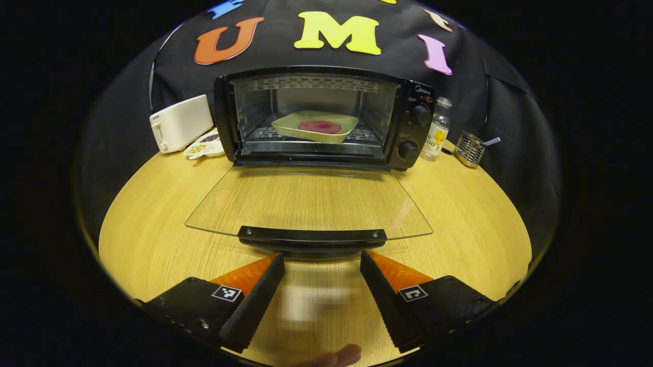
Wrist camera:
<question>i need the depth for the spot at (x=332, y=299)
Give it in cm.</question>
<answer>11.7 cm.</answer>
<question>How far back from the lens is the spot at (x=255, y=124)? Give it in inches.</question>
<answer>11.3 in.</answer>
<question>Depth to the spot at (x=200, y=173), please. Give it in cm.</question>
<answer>26.3 cm.</answer>
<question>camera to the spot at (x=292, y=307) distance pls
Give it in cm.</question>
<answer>10.8 cm.</answer>
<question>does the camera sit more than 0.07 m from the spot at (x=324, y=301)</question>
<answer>Yes.</answer>
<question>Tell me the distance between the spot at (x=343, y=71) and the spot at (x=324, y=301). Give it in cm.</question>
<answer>29.2 cm.</answer>
